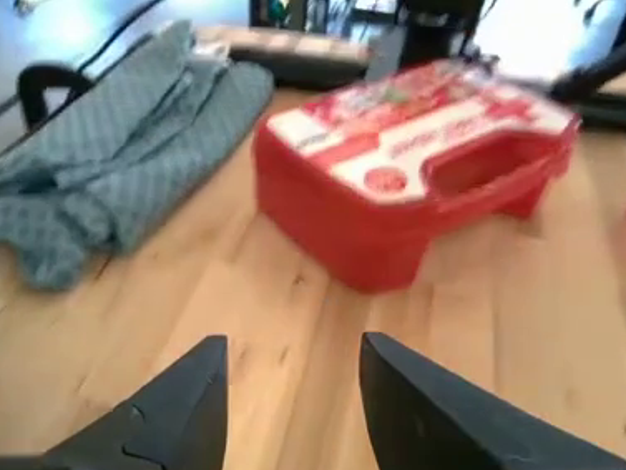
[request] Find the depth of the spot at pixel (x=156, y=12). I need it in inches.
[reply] The camera is 133.2 inches from the spot at pixel (x=156, y=12).
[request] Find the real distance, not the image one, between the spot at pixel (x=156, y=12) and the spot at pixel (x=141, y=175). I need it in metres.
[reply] Estimated: 3.337 metres.
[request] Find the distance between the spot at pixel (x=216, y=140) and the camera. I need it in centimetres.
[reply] Depth: 55.7 centimetres.
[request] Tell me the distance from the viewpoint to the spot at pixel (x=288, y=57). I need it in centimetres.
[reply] Its depth is about 70.6 centimetres.
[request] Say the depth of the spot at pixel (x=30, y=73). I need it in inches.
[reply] That's 23.7 inches.
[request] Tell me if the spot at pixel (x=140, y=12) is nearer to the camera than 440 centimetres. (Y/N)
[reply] Y
